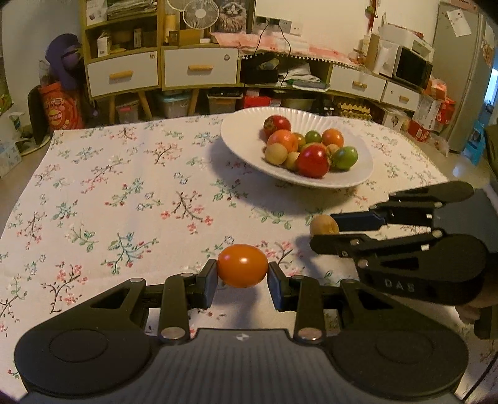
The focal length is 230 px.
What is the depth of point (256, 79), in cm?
105.1
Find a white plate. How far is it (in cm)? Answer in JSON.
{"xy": [242, 126], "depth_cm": 31.4}
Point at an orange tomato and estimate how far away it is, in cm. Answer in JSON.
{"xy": [242, 265], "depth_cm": 13.7}
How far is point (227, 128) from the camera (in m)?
0.288
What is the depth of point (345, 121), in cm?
45.1
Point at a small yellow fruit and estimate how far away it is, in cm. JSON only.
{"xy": [322, 225], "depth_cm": 19.4}
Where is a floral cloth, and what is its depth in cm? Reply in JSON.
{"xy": [118, 204], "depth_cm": 23.3}
